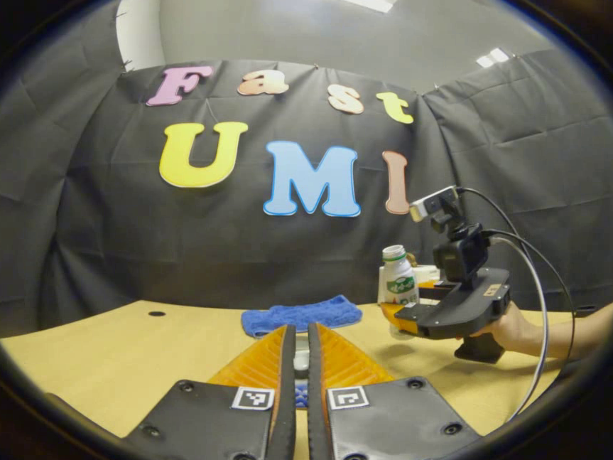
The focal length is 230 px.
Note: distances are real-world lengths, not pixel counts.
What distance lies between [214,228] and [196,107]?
0.59 meters

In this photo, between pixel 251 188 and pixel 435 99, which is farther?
pixel 435 99

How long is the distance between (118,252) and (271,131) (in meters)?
0.79

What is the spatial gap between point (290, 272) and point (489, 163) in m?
1.01

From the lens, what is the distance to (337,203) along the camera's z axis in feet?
2.71

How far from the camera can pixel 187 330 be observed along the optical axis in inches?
19.03

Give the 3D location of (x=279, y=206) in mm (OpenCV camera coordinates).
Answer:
(-92, -91, 779)

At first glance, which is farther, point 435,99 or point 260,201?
point 435,99

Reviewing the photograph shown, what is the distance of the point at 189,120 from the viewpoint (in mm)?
731

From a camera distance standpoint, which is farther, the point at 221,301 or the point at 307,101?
the point at 307,101

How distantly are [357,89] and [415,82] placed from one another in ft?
2.02

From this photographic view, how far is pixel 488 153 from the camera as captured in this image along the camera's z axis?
0.73m

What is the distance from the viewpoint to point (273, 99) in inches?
32.83

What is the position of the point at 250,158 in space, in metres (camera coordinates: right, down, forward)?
(-0.202, -0.293, 0.773)

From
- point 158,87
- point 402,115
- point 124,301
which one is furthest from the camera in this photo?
point 402,115

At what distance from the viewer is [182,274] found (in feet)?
2.28

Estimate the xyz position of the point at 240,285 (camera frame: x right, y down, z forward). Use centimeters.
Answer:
(-22.4, 21.5, 73.9)

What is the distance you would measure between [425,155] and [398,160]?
19.7cm

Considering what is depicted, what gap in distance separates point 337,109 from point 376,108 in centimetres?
22.4

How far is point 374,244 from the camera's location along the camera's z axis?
85.5 cm

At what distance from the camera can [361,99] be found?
0.94 metres

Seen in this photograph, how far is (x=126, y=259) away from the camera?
63.7 centimetres

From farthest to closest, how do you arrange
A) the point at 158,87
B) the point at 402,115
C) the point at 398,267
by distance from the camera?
the point at 402,115 → the point at 158,87 → the point at 398,267
